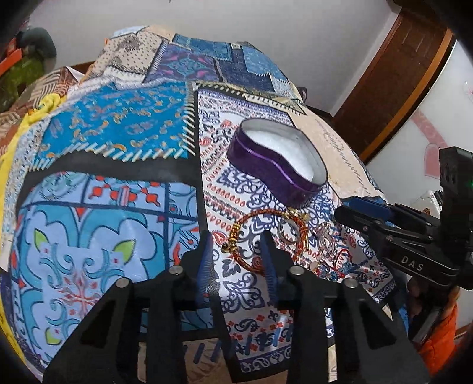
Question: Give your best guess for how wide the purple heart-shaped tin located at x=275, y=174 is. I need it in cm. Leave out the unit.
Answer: 9.3

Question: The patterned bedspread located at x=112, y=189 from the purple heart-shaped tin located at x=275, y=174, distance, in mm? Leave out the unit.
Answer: 134

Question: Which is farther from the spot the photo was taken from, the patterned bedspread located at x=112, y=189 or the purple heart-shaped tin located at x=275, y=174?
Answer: purple heart-shaped tin

